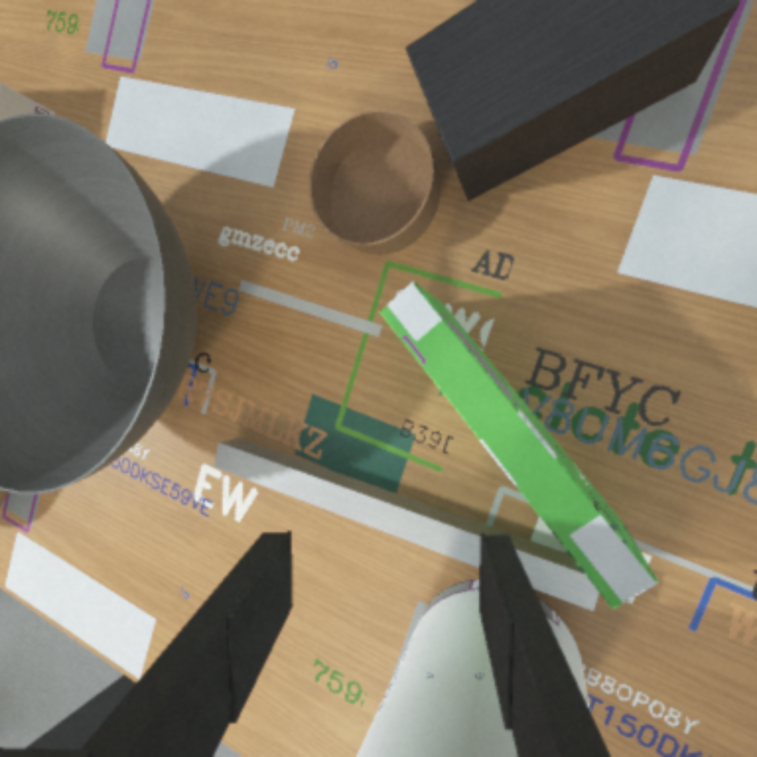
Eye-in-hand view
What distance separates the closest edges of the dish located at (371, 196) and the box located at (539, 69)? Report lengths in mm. 6
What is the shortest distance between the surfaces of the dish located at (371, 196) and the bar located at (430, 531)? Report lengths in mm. 109
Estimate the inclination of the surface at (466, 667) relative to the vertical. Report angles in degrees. 0
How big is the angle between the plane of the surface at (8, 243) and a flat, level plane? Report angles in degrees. 52
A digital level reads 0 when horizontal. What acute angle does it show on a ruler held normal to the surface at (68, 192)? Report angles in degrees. 39
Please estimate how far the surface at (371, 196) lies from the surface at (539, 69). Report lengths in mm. 87
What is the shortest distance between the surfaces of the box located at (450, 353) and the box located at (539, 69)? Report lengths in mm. 47
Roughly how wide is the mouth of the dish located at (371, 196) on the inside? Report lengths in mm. 57
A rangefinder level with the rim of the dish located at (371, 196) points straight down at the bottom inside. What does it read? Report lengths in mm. 17
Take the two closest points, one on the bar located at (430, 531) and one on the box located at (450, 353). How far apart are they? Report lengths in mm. 7
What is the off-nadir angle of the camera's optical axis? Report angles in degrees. 21
